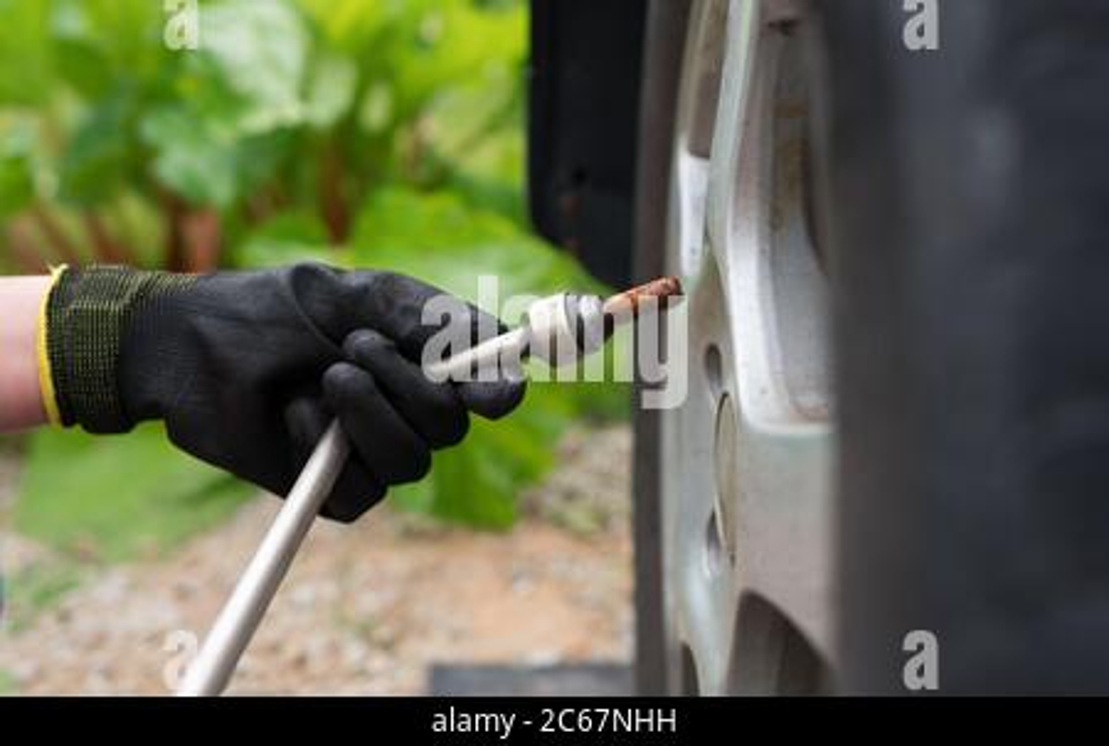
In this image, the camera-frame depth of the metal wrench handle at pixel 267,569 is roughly 115 centimetres.
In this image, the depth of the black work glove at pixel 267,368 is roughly 129 centimetres.
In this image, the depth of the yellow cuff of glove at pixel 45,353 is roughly 132 centimetres.
